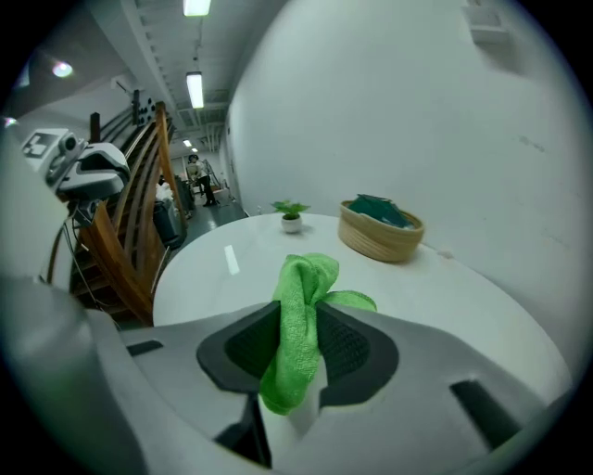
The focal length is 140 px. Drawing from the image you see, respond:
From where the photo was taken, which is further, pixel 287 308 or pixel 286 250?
pixel 286 250

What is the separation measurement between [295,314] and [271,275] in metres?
0.171

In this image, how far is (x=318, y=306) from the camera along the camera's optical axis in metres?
0.095

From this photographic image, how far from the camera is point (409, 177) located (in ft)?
0.990

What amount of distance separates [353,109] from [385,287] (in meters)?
0.535

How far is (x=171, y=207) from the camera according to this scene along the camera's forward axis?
159.2 centimetres

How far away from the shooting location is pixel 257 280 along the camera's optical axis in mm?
245

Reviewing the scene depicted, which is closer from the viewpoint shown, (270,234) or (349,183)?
(270,234)

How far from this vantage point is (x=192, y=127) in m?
2.791

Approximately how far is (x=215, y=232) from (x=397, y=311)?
51.4cm

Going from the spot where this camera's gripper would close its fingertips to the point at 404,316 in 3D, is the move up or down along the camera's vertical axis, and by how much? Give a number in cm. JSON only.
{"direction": "down", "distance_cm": 6.9}

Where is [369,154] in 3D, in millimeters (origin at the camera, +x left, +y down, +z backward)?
(-226, -255, -380)

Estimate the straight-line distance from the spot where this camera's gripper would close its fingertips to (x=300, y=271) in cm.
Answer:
2.5

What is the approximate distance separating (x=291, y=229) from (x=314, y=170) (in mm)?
396

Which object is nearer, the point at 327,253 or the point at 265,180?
the point at 327,253

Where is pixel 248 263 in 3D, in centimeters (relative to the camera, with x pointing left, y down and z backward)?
(10.7, 6.4, -28.7)

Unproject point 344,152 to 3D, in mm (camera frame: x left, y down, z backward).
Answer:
(-170, -302, -457)

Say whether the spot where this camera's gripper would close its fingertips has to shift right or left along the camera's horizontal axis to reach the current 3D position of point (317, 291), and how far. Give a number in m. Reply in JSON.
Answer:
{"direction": "right", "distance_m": 0.023}

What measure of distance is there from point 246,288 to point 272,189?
104.5cm

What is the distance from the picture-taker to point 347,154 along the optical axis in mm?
447

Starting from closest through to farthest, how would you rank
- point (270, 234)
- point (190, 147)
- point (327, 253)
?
point (327, 253)
point (270, 234)
point (190, 147)

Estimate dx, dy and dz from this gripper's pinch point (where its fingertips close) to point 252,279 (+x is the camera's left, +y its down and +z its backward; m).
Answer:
(0.078, 0.031, -0.140)

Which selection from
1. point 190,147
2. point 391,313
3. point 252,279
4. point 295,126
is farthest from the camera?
point 190,147

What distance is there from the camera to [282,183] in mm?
969

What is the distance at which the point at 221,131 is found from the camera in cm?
343.3

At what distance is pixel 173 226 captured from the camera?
161.0cm

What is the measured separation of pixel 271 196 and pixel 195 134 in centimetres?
469.8
